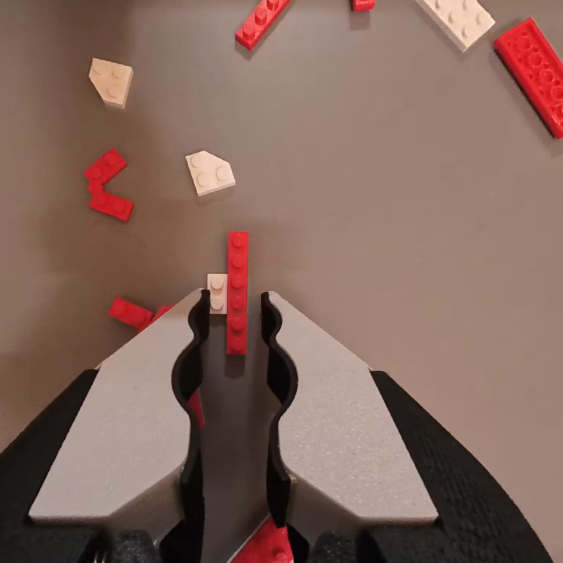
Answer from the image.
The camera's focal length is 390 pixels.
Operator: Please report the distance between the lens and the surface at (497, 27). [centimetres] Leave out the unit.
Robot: 19.1
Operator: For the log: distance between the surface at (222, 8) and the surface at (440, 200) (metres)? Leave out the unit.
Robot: 0.121
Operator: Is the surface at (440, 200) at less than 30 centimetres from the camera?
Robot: Yes
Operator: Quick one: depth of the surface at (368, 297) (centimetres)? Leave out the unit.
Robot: 16.5
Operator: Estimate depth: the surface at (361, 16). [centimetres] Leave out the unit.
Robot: 18.4
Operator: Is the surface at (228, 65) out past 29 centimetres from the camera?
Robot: No
